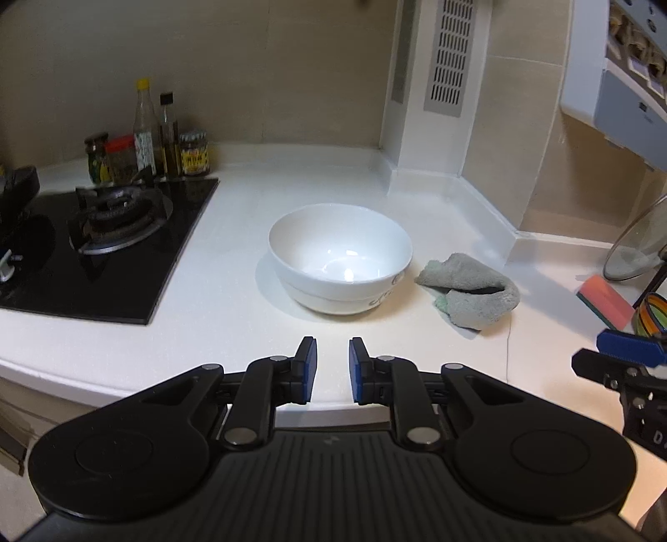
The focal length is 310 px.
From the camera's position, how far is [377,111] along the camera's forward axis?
0.644m

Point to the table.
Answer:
(234, 334)

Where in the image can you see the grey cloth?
[471, 292]

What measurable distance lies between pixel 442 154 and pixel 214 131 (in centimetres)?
52.0

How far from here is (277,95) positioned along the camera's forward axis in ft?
2.020

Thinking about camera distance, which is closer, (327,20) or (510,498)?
(510,498)

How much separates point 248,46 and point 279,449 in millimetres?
760

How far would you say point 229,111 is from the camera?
0.628 metres

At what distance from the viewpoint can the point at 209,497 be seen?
42 mm

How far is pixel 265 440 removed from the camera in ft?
0.198

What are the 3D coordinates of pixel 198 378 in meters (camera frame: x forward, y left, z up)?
(0.086, 0.040, -0.031)

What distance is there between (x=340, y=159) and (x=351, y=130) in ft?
0.251

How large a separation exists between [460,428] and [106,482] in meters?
0.083

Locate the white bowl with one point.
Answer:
(340,257)

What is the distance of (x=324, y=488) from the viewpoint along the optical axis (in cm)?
4.6

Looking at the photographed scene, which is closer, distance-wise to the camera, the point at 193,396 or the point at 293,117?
the point at 193,396

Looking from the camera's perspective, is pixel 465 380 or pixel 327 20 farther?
pixel 327 20

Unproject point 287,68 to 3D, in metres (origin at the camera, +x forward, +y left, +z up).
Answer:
(0.580, 0.096, 0.467)

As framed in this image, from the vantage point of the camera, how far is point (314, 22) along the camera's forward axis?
20.44 inches

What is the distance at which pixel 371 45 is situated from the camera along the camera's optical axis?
1.810ft
